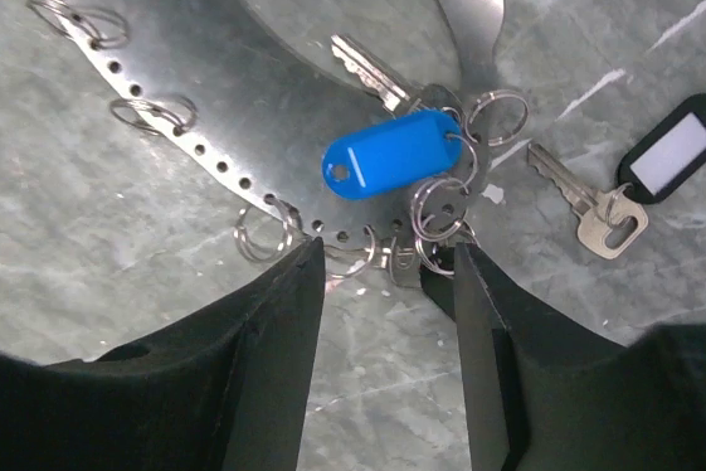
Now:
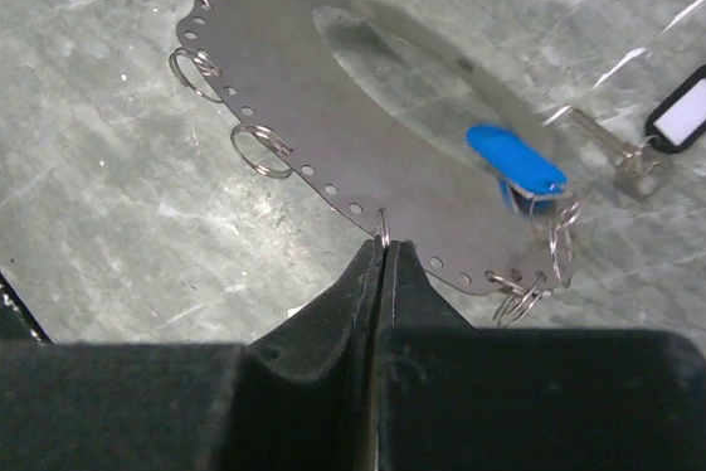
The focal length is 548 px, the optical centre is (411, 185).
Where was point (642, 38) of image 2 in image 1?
[623, 57]
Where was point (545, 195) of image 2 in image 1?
moved
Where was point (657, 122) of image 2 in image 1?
[633, 165]
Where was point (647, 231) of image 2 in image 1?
[609, 291]
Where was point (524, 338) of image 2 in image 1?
on the gripper
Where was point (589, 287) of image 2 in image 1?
hidden
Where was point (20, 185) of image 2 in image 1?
out of view
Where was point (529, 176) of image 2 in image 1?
moved
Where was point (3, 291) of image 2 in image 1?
out of view
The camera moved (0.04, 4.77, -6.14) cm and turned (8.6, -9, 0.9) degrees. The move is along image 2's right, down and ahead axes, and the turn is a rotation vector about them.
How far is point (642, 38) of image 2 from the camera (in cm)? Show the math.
In image 1: (623, 57)
Lens distortion: small
Corrected for the turn = (623, 57) rotated by (-8.6, 9, -0.9) degrees = (721, 131)
Disparity in y = 131 - 38 = 93 px
Pixels from centre = 131 - 185 = -54 px
Depth = (focal length * move down - pixels from centre * move ahead) / disparity = (548 * 4.77 - (-54) * (-6.14)) / 93 = (2613.96 - 331.56) / 93 = 2282.4 / 93 = 24.5 cm
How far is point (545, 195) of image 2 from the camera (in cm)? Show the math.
In image 1: it moved, so can't triangulate
Depth ~ 20.5 cm
